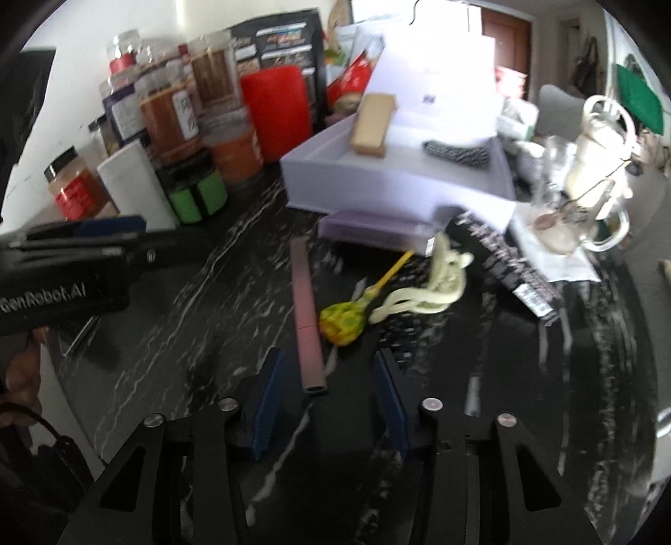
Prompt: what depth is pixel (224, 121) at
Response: approximately 24.8 centimeters

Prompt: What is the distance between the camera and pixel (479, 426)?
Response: approximately 6.5 centimeters

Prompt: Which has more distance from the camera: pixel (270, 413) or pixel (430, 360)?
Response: pixel (430, 360)

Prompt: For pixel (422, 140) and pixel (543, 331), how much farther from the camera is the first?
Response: approximately 18.8 centimeters

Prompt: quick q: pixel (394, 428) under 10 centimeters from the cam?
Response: yes

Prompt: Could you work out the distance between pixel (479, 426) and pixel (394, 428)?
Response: approximately 3.0 centimeters

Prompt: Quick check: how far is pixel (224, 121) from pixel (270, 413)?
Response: approximately 31.4 centimeters

